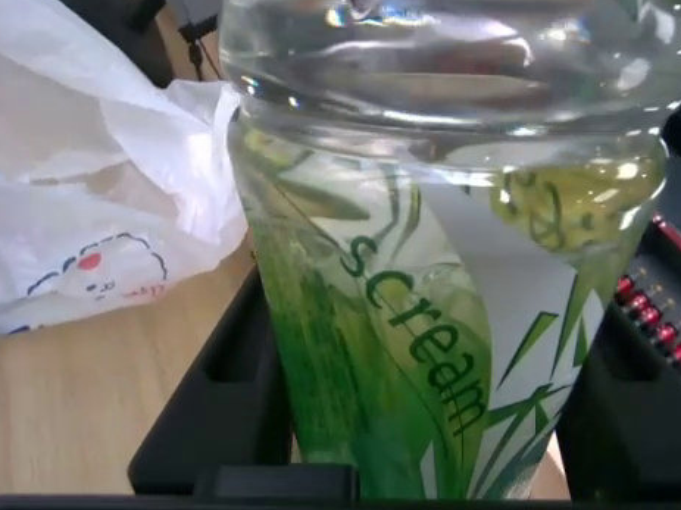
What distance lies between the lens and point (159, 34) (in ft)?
2.055

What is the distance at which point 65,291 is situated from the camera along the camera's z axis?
0.243 m

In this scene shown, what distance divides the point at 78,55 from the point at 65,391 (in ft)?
0.582

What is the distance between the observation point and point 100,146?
289mm

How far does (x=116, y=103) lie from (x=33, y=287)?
0.116 metres

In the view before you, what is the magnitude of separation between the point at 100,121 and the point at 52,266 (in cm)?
9.5

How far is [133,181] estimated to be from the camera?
0.297 meters

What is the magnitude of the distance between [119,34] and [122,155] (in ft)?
1.029

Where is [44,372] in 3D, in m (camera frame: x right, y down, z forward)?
(-0.150, 0.060, 0.255)

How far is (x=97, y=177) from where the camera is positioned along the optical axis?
0.930 ft

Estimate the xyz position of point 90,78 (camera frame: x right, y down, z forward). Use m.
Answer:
(-0.137, -0.097, 0.274)

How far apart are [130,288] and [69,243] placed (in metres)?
0.043

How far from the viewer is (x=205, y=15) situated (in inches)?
17.47

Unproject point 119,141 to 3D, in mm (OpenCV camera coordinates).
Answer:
(-127, -66, 289)

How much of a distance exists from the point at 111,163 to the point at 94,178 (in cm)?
1.3

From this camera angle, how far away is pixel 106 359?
29.0 centimetres

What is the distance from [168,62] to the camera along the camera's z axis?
59.7 cm

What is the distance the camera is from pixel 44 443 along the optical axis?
23.3 cm
